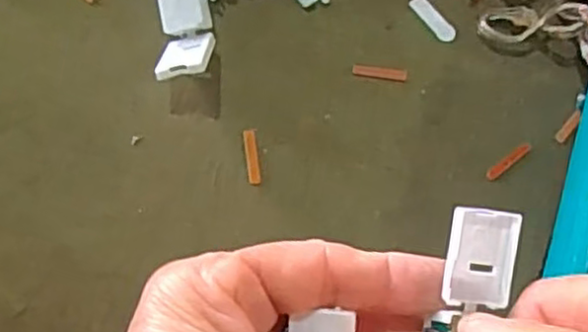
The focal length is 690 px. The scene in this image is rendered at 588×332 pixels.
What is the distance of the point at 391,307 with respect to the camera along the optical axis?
7.79 inches

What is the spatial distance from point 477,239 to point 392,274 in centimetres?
2.6

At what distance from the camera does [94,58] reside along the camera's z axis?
10.88 inches

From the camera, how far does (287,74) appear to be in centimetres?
28.6

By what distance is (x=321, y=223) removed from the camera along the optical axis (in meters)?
0.268

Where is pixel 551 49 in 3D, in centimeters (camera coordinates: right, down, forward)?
(10.7, -4.8, 30.5)

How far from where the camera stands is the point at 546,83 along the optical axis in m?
0.299

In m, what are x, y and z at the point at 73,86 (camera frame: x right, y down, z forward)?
(-0.089, -0.032, 0.271)

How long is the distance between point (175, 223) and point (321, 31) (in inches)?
4.05

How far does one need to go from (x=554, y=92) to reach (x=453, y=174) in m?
0.058

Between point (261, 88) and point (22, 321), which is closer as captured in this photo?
point (22, 321)

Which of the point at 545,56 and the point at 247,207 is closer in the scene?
the point at 247,207

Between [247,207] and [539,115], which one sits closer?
[247,207]

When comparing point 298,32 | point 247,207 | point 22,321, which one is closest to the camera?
point 22,321

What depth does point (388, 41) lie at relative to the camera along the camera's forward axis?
29.7cm

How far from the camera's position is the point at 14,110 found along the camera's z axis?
0.264m

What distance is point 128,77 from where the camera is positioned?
276mm

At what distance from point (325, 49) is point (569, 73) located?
101 mm

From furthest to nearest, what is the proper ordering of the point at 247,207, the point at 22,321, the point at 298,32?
the point at 298,32 → the point at 247,207 → the point at 22,321

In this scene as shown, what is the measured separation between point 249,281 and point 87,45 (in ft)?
0.466

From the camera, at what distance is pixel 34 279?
0.246 m

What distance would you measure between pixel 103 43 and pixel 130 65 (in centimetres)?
1.5

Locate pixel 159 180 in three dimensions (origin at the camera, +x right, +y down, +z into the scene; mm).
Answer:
(-52, 6, 263)
